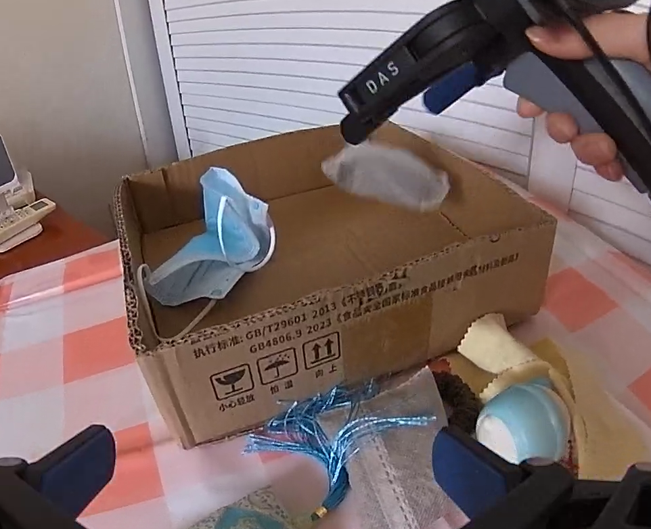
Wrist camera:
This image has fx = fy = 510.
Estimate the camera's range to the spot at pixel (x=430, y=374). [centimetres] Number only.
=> 25.9
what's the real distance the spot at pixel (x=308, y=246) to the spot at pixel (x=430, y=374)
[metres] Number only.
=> 0.167
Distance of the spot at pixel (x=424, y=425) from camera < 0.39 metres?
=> Yes
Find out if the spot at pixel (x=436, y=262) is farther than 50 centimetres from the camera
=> No
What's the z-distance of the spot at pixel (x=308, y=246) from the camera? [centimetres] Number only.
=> 39.3
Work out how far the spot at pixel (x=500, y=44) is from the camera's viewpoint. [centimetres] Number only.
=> 20.7
